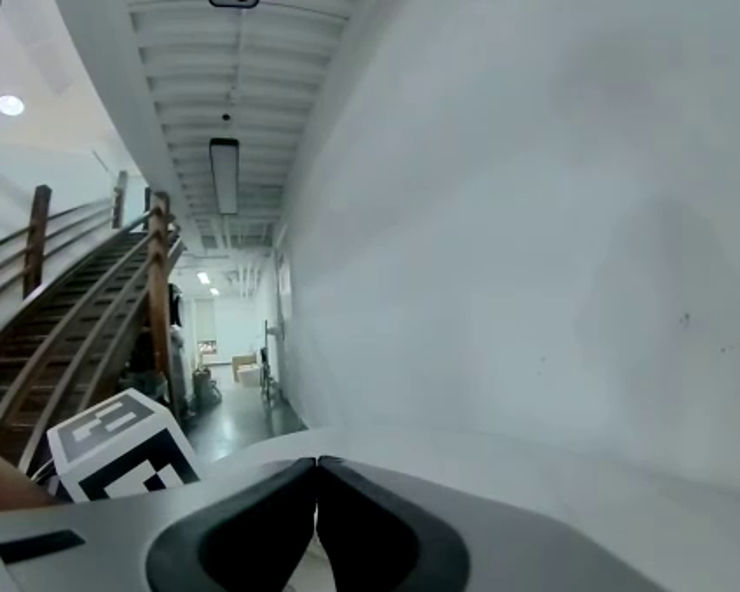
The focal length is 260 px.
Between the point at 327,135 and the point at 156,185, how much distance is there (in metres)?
1.752

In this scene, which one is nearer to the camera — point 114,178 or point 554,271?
point 554,271

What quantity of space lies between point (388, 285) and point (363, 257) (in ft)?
0.779

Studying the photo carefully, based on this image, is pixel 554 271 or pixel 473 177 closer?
pixel 554 271

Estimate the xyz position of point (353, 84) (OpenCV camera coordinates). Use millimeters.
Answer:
(-44, -1064, 1150)

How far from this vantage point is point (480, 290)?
0.623m

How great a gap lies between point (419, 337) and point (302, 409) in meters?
2.053

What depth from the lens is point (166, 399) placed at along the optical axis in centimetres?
151.6

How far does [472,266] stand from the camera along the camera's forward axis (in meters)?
0.646

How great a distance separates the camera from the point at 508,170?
530mm

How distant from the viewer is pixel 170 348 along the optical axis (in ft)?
6.316

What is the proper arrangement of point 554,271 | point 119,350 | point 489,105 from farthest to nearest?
point 119,350, point 489,105, point 554,271

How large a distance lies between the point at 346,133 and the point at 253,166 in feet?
5.407

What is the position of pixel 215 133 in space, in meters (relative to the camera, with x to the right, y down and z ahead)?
(-1.235, -1.416, 1.805)

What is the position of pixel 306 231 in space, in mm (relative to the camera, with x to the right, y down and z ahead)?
(-506, -534, 2068)

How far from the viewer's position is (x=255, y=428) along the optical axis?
224.5cm

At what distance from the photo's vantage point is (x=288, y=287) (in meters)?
2.852

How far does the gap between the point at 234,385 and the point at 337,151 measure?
3.607 meters

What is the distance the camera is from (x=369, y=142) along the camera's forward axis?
3.503 feet

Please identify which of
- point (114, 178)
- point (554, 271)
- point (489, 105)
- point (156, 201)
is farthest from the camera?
point (114, 178)

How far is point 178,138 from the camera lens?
1714 millimetres

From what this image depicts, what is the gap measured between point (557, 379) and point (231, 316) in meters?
4.123

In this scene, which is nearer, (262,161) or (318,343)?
(318,343)
